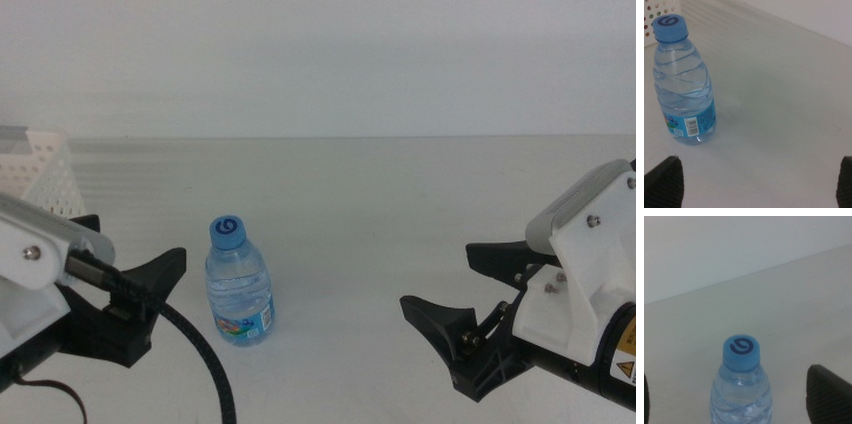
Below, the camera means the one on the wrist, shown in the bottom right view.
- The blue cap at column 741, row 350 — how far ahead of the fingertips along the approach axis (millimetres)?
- approximately 87 millimetres
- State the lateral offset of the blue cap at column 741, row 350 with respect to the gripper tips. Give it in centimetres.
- right by 1 centimetre
